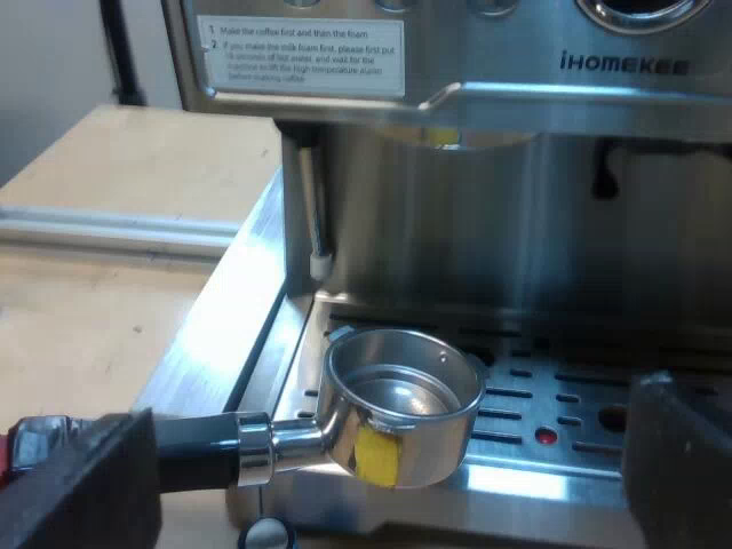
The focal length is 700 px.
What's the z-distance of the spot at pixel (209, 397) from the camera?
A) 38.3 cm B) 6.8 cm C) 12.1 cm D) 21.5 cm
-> A) 38.3 cm
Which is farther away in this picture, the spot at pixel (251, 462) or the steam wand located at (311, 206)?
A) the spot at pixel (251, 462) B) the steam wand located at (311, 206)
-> B) the steam wand located at (311, 206)
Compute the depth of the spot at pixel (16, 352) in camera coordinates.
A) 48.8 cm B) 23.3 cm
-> A) 48.8 cm
